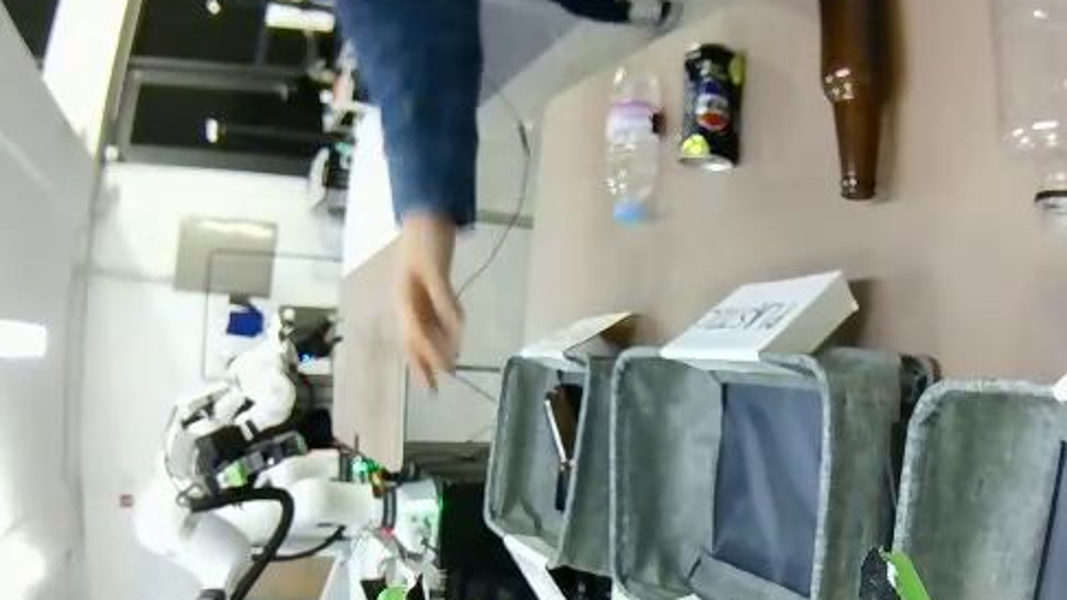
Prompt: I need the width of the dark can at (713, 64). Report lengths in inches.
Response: 2.0 inches.

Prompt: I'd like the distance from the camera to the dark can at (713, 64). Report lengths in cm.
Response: 68.8 centimeters.

